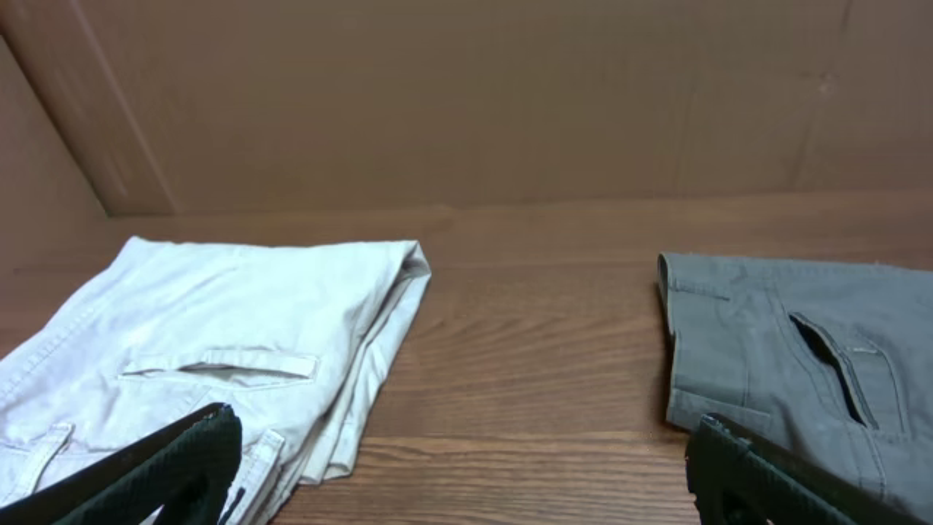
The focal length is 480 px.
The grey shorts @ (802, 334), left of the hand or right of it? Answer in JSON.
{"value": "right"}
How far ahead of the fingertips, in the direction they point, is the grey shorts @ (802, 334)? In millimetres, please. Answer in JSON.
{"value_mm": 190}
